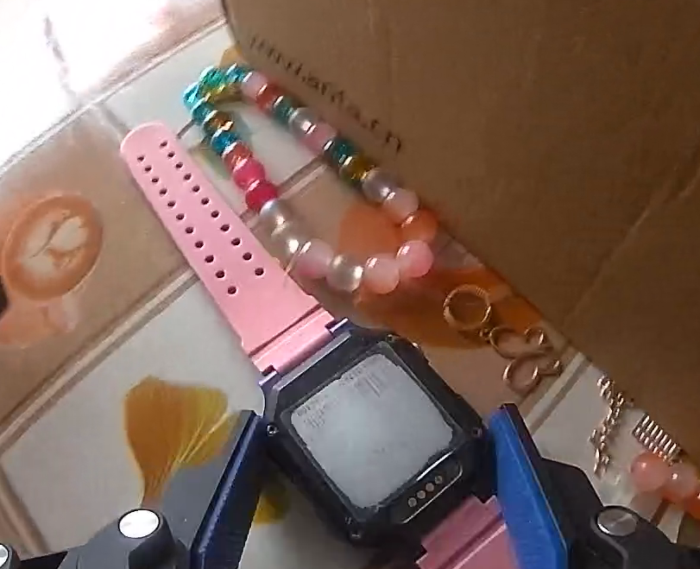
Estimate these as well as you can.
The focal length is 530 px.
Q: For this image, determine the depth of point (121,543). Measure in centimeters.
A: 6.9 centimeters
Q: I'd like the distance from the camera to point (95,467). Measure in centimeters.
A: 15.5 centimeters
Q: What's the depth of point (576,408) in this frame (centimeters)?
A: 14.3 centimeters
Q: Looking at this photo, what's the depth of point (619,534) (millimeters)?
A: 67 millimeters
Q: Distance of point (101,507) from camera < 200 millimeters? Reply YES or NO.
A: YES
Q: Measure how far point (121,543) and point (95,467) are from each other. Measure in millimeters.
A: 102 millimeters
